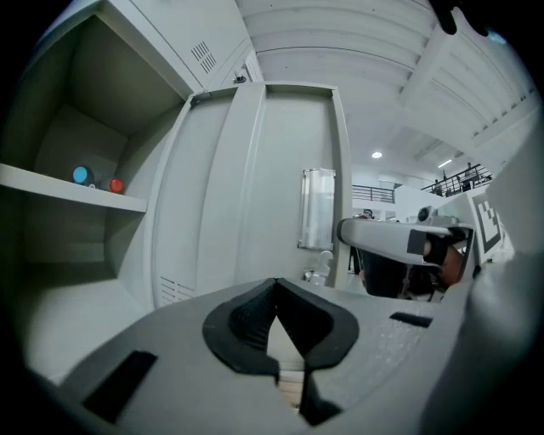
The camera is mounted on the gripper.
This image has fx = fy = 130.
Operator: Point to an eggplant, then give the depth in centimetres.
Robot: Not in view.
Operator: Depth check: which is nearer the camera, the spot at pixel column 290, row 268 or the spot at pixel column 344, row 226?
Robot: spot at pixel column 344, row 226
